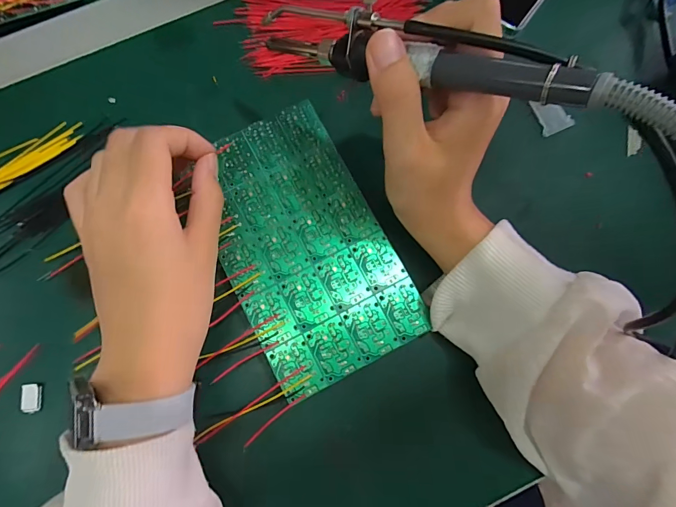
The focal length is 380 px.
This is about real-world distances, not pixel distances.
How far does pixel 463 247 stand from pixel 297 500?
0.178 m

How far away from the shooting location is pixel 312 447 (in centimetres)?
23.7

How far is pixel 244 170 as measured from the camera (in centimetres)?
25.4

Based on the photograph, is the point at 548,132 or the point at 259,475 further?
the point at 548,132

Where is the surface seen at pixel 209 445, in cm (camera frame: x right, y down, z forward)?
(-7.6, 11.3, 22.1)

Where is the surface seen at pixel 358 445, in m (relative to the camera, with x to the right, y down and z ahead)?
(0.012, 0.119, 0.240)

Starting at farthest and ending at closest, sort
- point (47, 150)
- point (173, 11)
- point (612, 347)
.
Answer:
point (173, 11) > point (47, 150) > point (612, 347)

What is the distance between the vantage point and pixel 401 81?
17.1 cm

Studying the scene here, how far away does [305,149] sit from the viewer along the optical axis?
0.259 meters

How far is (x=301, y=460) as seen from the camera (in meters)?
0.235

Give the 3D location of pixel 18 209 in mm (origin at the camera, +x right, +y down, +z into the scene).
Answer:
(-222, -30, 250)

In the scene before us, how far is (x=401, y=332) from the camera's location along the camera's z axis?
0.793 feet

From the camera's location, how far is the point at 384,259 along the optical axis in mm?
251

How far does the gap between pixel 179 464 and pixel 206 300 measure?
0.084 meters

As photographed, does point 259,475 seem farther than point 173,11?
No

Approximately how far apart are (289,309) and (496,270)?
0.399 feet

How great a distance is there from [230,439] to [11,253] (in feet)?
0.636

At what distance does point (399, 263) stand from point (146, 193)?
0.506ft

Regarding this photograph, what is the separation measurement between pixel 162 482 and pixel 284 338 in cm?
9.5

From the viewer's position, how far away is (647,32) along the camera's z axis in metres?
0.305

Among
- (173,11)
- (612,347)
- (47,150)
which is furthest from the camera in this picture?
(173,11)

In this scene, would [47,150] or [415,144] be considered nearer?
[415,144]

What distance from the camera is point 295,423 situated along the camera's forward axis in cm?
23.8
